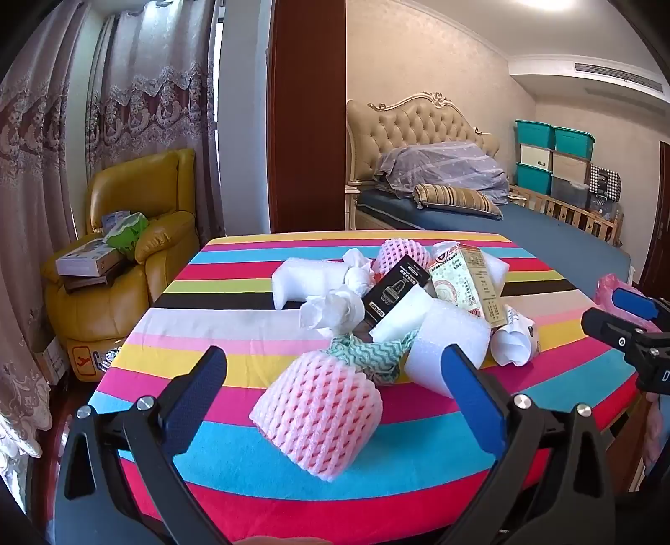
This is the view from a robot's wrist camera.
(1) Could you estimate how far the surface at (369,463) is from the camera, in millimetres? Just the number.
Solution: 161
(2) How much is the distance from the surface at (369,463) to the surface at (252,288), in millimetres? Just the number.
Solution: 295
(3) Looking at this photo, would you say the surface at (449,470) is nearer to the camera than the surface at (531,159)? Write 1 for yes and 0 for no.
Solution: 1
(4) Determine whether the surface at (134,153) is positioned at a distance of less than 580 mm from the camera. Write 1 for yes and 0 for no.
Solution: 0
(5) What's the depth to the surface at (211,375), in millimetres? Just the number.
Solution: 90
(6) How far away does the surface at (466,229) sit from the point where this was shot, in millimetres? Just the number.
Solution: 1111
